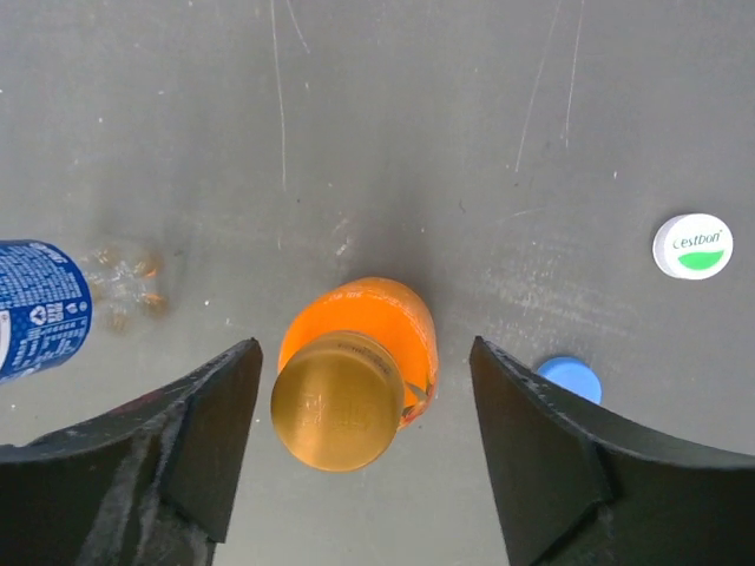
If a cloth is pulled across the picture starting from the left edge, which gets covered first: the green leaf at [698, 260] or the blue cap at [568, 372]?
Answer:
the blue cap
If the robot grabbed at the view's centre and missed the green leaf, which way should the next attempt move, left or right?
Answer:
right
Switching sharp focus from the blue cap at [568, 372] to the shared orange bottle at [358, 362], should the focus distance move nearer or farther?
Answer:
nearer
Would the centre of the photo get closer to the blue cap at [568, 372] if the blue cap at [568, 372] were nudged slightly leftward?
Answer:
yes
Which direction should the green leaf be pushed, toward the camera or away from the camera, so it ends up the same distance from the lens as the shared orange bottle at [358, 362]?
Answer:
toward the camera
